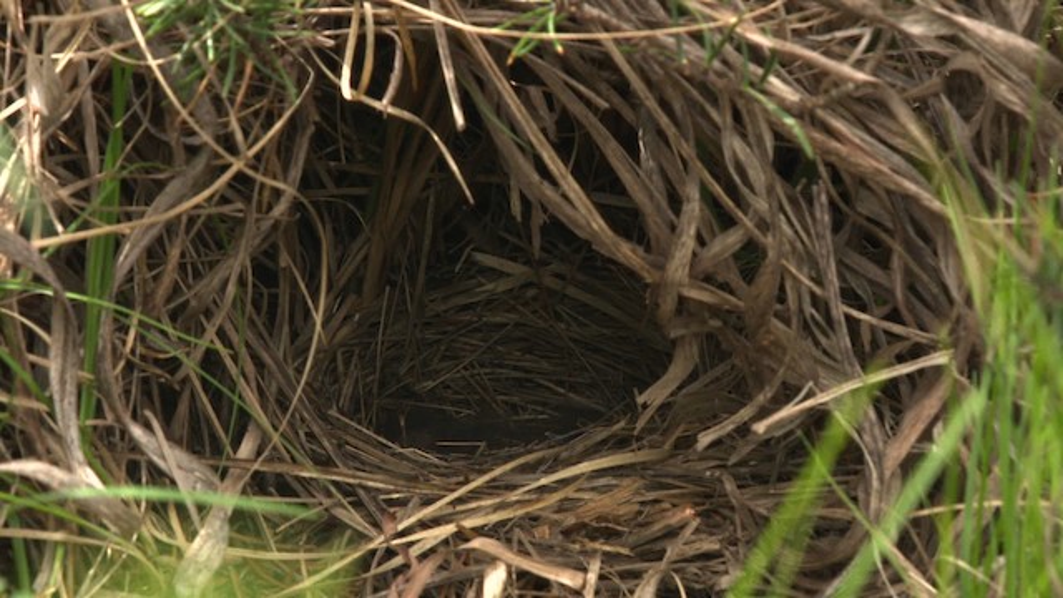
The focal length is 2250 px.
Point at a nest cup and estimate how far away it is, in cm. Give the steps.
Position in the image: (494, 338)
Edge pixels: (328, 361), (650, 321)
Apparent size = √((650 − 328)² + (361 − 321)²) = 324 px
True size ≈ 7.0 cm
Distance = focal length × true size / apparent size = 2250 × 7.0 / 324 = 48.6 cm
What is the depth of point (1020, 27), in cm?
37.2
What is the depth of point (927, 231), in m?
0.378
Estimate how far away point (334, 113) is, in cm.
44.1
